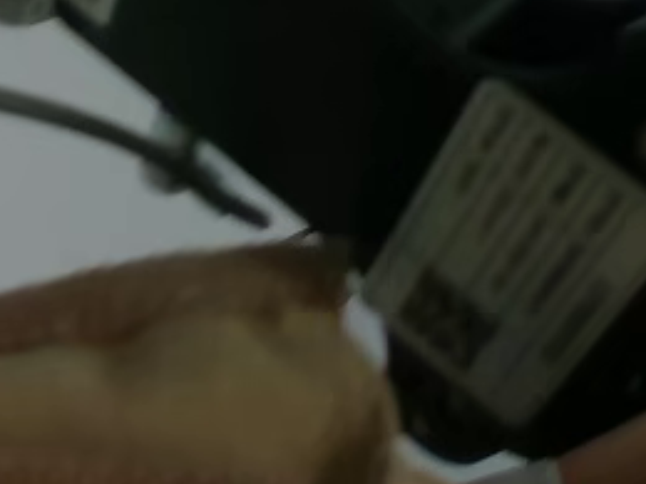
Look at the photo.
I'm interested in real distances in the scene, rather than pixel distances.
distance from point column 428, row 132 to point column 465, row 43 is roughly 14 mm
Measured from the camera, point column 465, row 43 is 185 mm away.
The distance from the camera to point column 279, row 140 is 210 mm.
